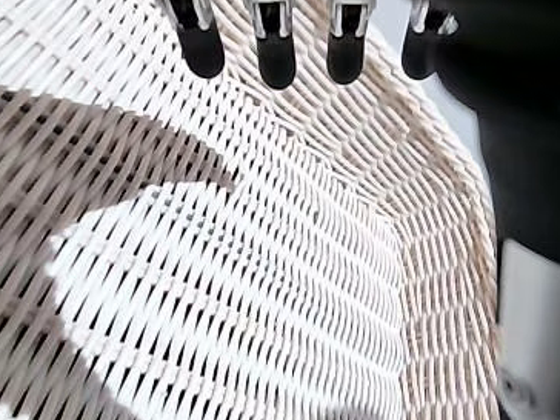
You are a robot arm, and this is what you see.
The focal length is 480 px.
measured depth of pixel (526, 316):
0.072 m
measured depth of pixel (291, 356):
0.203 m
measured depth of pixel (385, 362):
0.248 m
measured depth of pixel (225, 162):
0.213 m
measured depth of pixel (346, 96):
0.247 m
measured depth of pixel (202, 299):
0.180 m
